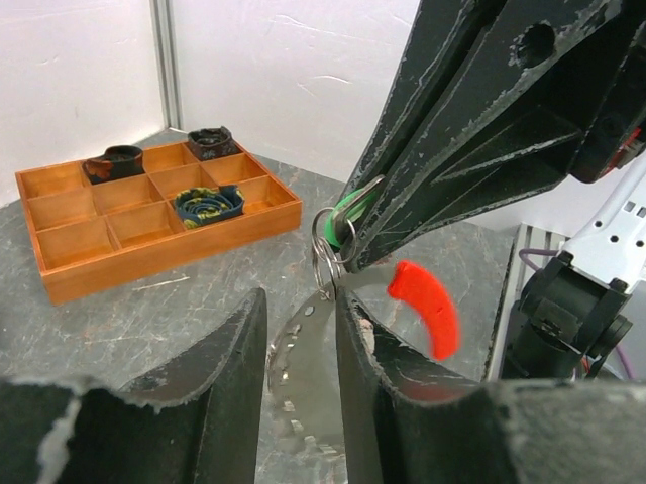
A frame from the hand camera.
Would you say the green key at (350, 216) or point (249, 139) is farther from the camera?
The more distant is point (249, 139).
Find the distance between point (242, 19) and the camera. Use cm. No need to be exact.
I'd estimate 76 centimeters.
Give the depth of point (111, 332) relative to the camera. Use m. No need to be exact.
Somewhere near 0.48 meters.
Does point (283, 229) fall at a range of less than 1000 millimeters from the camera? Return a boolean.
True
